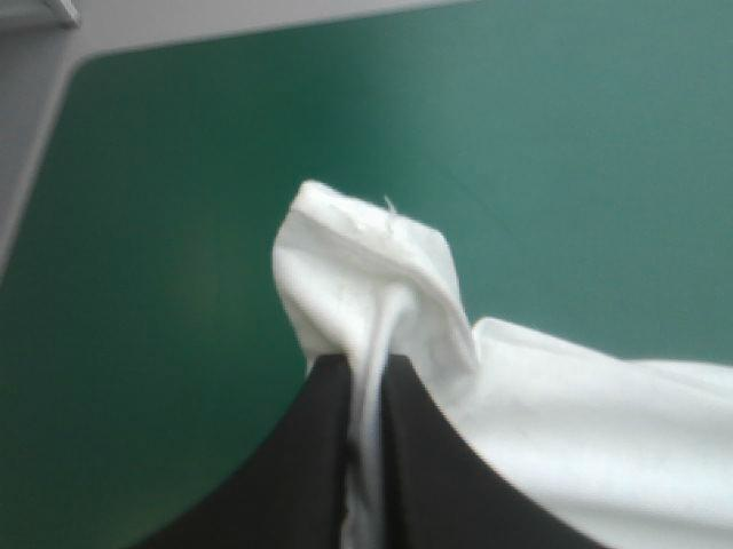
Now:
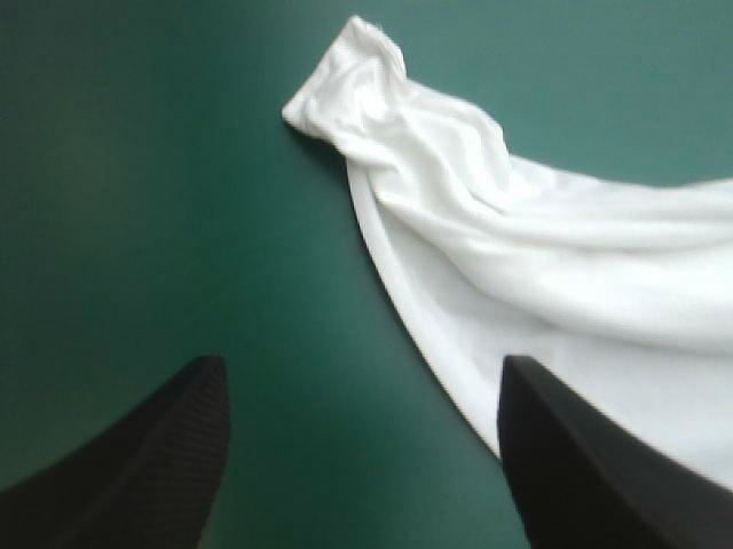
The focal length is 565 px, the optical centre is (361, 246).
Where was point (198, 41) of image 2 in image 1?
[366, 155]
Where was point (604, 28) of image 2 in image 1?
[681, 146]
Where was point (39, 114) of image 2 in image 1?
[255, 201]
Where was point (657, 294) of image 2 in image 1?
out of view
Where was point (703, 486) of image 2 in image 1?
on the gripper
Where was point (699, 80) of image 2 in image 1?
out of view
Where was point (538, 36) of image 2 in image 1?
[626, 151]
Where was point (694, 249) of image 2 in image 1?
out of view
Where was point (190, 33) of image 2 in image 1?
[361, 150]
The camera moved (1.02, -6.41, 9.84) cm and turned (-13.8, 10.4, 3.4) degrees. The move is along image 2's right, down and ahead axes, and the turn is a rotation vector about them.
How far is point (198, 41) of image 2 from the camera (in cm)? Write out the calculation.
Match in image 1: (366, 155)
Lens distortion: small
Corrected for the turn = (366, 155) rotated by (13.8, -10.4, -3.4) degrees = (248, 7)
Shift in x = 248 − 198 = 50 px
Pixels from centre = 248 − 361 = -113 px
Depth = (focal length × move right − pixels from centre × move ahead) ÷ shift = (565 × 1.02 − (-113) × 9.84) ÷ 50 = (576.3 − (-1111.92)) ÷ 50 = 1688.22 ÷ 50 = 33.8 cm
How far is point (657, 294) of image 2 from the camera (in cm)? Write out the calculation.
Match in image 1: out of view, so can't triangulate
Estimated depth ≈ 29.6 cm
